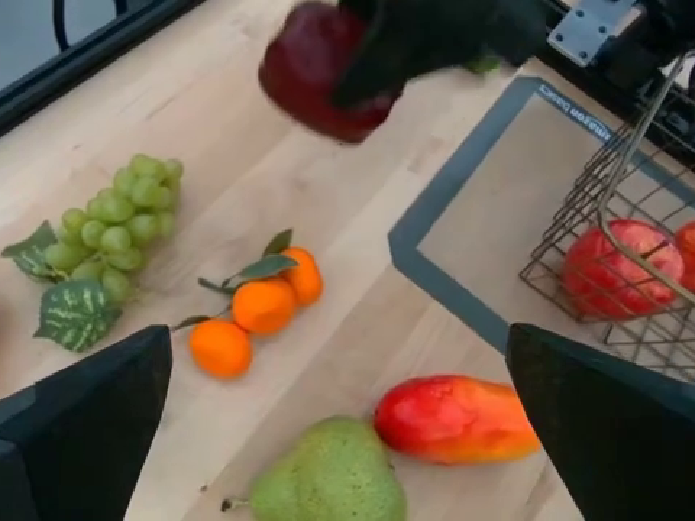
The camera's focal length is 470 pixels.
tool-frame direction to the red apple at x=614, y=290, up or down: Down
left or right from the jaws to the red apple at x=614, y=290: Right
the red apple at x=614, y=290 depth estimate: 13.7 inches
